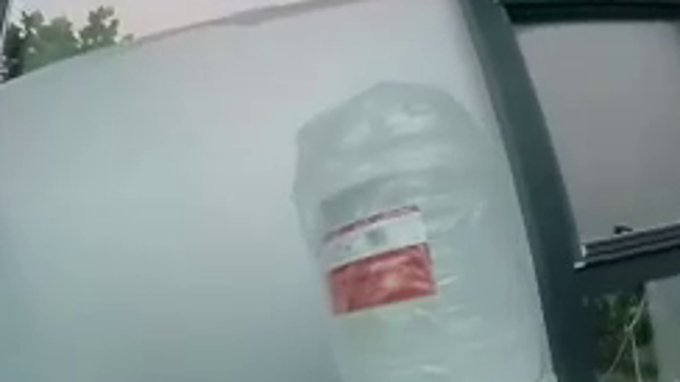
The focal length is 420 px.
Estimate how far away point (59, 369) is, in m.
1.05
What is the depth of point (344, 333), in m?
0.51
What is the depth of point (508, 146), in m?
1.06
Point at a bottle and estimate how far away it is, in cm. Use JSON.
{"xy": [405, 188], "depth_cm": 46.3}
